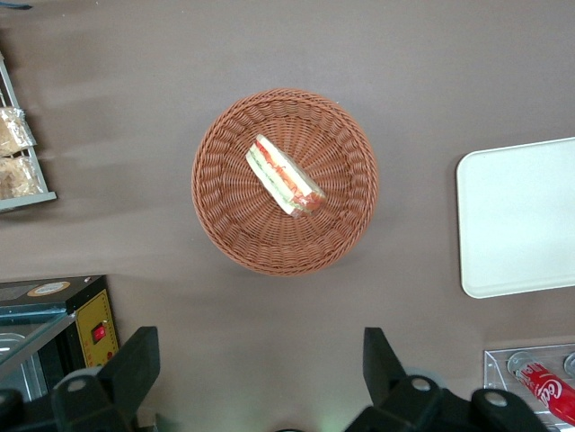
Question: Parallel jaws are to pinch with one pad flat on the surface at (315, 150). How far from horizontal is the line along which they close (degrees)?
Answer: 88

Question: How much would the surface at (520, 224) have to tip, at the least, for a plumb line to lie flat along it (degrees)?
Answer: 90

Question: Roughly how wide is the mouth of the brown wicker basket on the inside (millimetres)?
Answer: 274

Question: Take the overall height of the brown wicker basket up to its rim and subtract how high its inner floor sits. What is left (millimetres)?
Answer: 48

